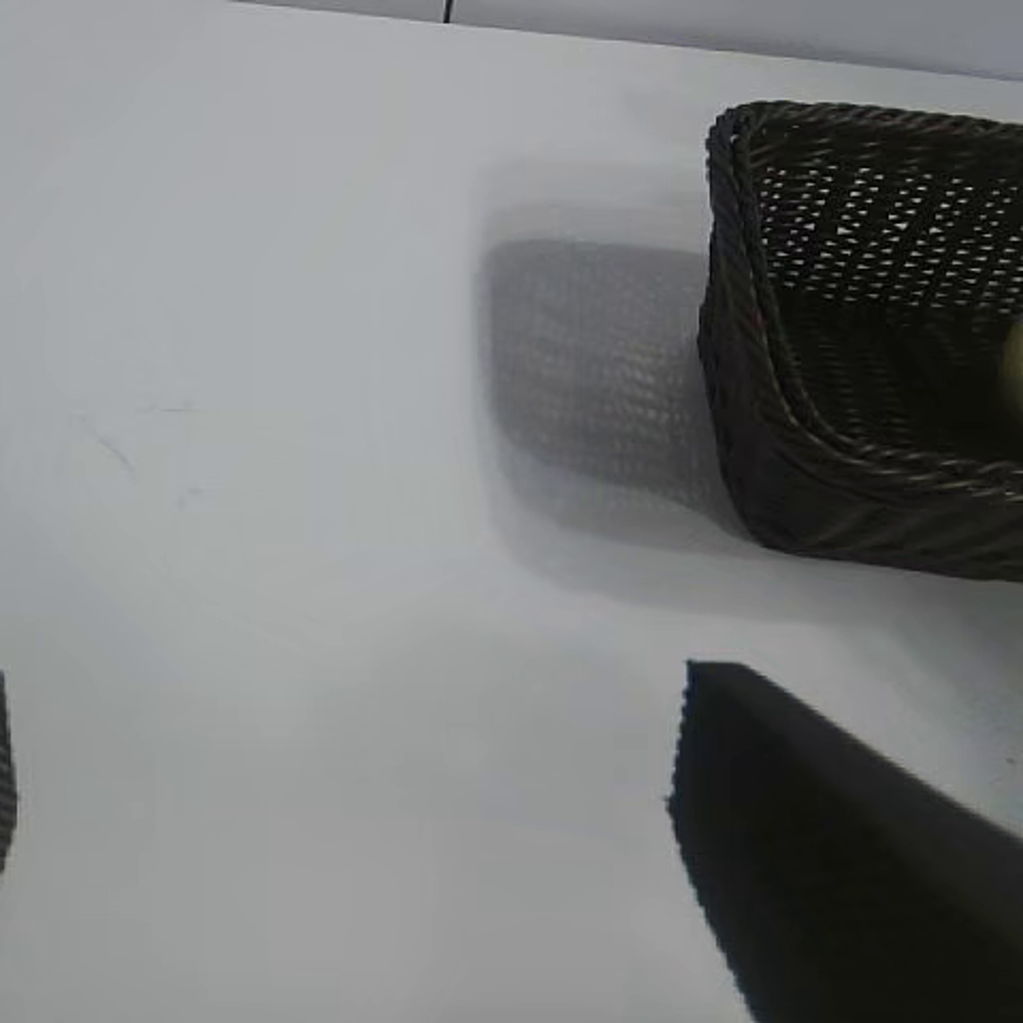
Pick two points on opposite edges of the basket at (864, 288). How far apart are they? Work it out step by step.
Actual size ≈ 18.8 cm
Edges: (861, 107), (861, 559)
Size in the image = 559 - 107 = 452 px
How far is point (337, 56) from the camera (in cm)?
63.9
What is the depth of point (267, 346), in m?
0.489
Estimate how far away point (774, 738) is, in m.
0.102
